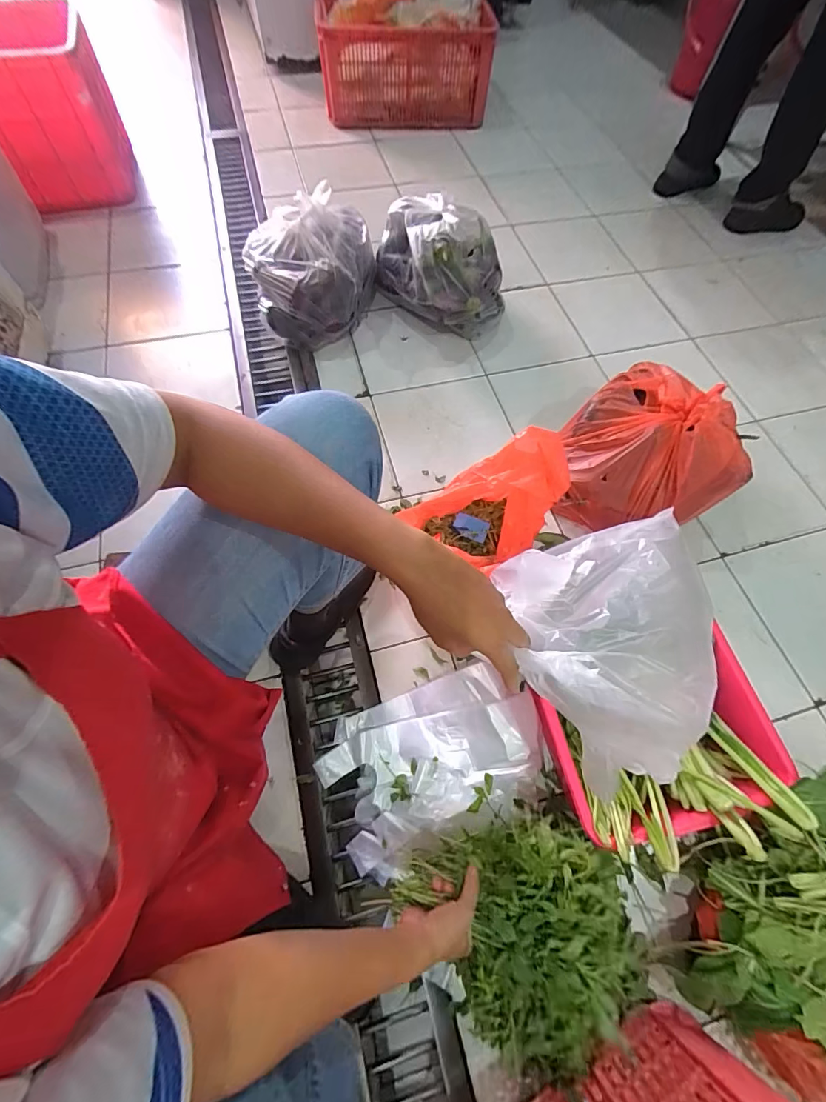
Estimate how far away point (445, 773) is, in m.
0.64
